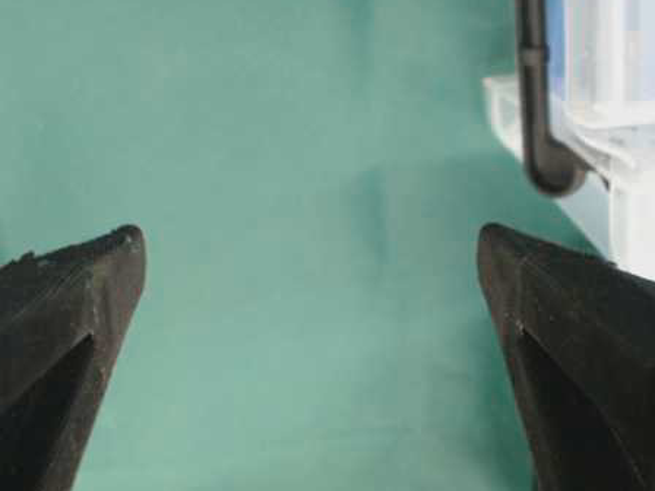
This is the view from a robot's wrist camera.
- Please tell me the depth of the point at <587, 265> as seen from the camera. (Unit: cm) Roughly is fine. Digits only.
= 14
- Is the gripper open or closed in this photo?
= It is open.
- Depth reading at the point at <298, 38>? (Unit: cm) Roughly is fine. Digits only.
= 38
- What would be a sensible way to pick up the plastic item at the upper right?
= Grip it gently and keep it level.
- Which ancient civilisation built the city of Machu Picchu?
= The Inca civilisation built Machu Picchu.
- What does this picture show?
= Two dark gripper fingers reach over a creased green cloth-like surface, with a clear and white plastic container with a black handle-like bar at the upper right.
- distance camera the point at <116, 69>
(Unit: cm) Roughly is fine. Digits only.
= 38
